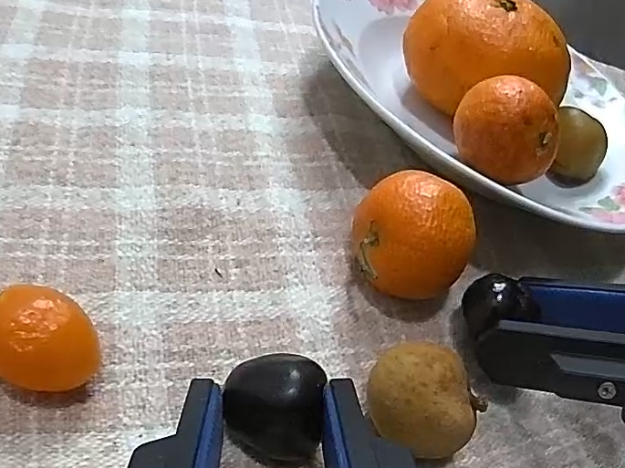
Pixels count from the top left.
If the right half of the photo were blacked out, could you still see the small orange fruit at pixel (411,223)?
no

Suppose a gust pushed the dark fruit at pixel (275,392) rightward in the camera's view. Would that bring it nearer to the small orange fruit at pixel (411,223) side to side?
yes

